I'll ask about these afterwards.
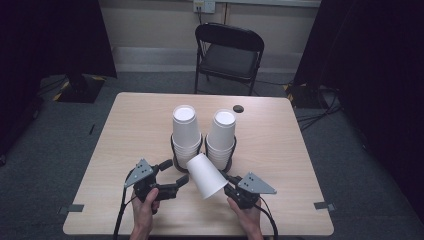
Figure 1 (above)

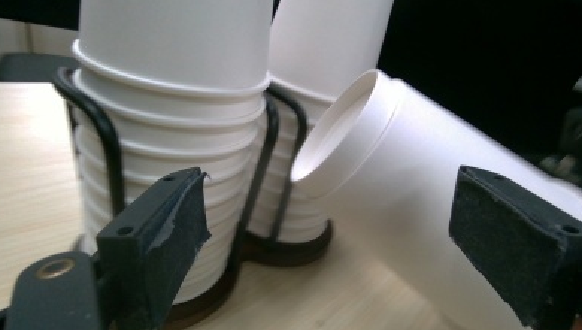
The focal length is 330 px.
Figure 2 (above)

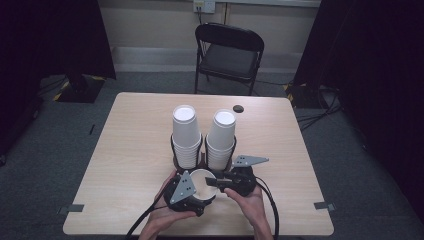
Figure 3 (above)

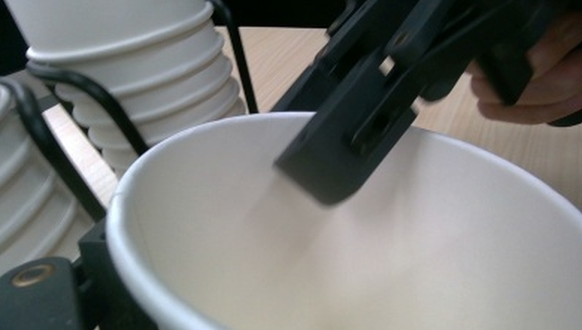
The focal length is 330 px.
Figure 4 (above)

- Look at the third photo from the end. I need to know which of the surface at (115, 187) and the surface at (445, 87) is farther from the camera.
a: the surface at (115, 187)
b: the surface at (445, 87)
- b
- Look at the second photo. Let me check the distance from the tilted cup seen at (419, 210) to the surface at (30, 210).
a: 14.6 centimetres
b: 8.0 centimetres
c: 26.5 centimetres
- c
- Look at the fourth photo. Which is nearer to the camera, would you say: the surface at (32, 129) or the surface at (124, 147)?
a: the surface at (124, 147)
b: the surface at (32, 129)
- b
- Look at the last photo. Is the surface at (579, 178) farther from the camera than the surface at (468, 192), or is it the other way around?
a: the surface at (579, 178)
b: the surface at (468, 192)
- a
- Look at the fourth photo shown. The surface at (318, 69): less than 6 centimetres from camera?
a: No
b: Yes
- a
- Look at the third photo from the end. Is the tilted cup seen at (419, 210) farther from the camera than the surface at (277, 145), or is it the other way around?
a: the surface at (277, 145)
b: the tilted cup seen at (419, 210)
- a
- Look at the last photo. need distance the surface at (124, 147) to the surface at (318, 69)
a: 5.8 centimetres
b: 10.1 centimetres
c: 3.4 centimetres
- b
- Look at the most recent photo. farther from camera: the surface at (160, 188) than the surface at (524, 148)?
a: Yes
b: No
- b
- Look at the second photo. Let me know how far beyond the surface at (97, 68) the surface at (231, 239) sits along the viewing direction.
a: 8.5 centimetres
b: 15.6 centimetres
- a
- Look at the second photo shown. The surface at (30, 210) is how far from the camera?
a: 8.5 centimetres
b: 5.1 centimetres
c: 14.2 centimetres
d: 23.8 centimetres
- d
